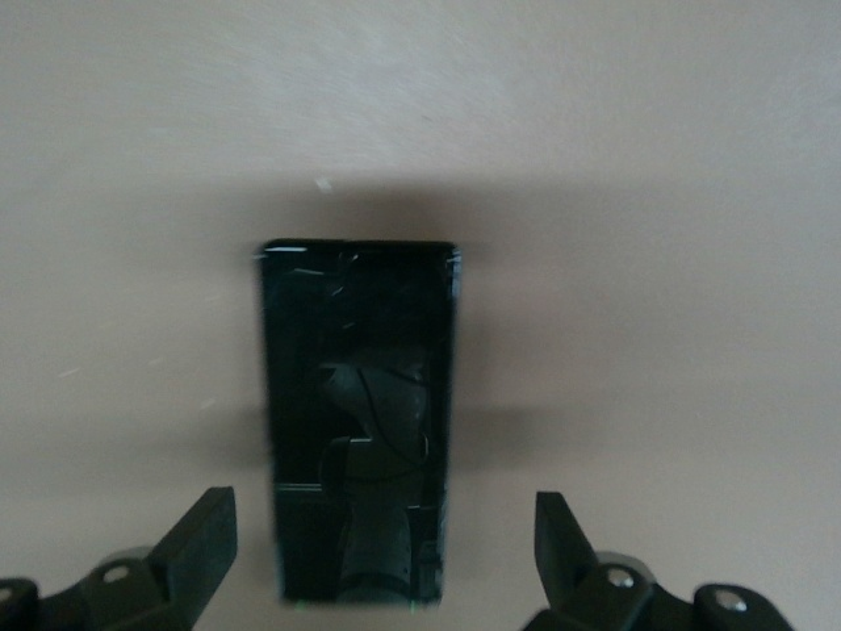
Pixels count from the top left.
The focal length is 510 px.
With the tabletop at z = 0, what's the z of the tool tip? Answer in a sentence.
I'd estimate 43 mm.
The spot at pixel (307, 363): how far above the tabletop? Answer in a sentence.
Its height is 20 mm.
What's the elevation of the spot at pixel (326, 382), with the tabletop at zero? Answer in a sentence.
Its height is 21 mm.
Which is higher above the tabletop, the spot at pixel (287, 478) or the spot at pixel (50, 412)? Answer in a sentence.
It's the spot at pixel (287, 478).
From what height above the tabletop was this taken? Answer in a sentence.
It's 183 mm up.
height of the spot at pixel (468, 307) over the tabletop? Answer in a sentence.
Its height is 0 mm.
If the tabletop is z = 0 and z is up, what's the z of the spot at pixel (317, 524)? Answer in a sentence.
It's 21 mm up.
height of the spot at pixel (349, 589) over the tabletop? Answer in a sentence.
It's 21 mm up.
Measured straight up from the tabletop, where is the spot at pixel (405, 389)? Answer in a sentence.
Its height is 22 mm.
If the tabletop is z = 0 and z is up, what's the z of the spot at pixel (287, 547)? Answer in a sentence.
Its height is 21 mm.
